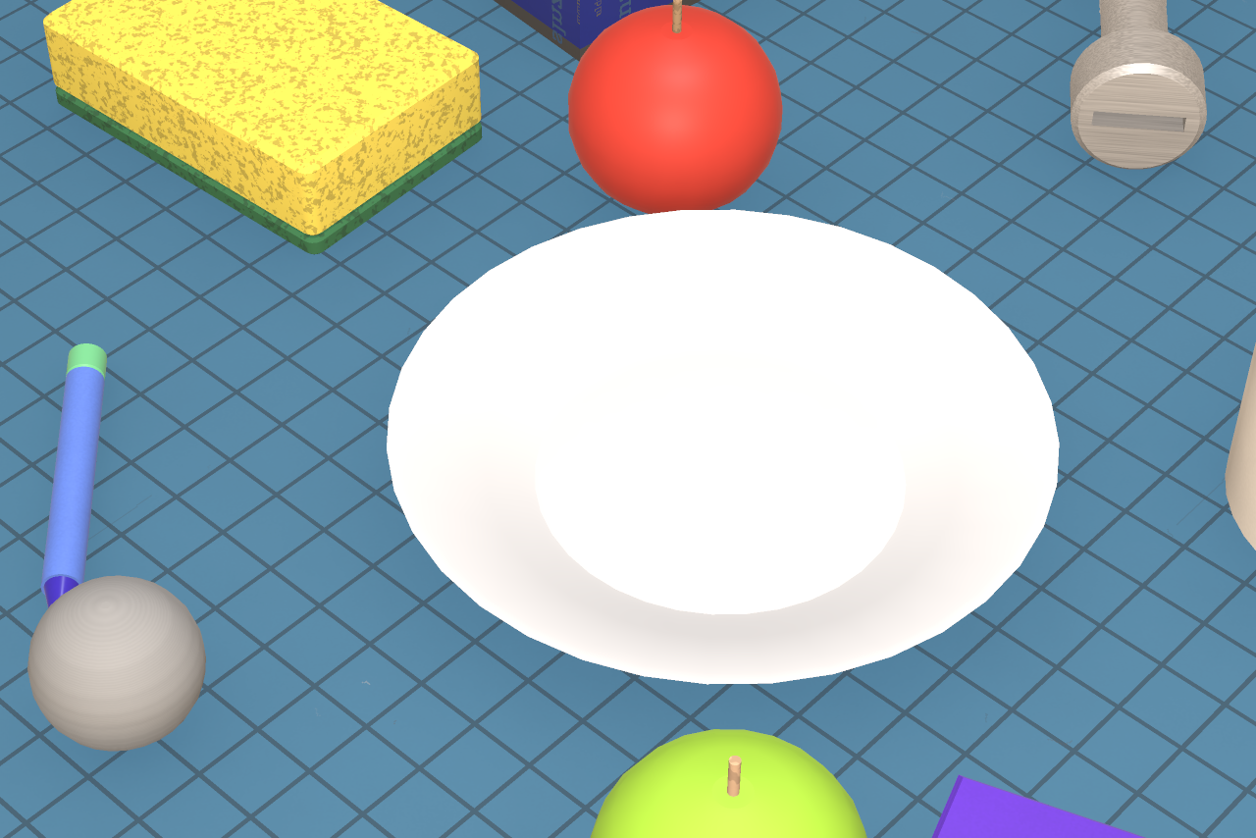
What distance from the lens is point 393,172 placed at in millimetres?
736

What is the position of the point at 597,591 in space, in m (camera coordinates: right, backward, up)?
(-0.007, -0.631, -0.042)

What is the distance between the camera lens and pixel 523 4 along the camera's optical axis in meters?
0.80

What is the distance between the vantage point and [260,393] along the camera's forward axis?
0.69 meters

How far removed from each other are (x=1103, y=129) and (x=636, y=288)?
0.488 feet

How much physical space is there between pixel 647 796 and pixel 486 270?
22.9 centimetres

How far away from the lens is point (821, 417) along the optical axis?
677 millimetres

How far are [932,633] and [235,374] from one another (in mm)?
206

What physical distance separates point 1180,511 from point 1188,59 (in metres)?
0.15

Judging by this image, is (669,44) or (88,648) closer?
(88,648)

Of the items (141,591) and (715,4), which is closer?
(141,591)

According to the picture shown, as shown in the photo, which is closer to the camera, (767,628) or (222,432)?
(767,628)

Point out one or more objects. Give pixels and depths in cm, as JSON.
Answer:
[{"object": "ball", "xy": [117, 663], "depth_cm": 57.6}, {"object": "pen", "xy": [75, 472], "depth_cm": 65.3}]

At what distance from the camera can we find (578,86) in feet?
2.35

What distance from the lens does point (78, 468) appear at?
25.75 inches

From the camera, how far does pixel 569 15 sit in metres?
0.78

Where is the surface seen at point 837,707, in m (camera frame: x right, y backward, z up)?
(0.049, -0.614, -0.068)

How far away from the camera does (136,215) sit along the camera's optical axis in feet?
2.42
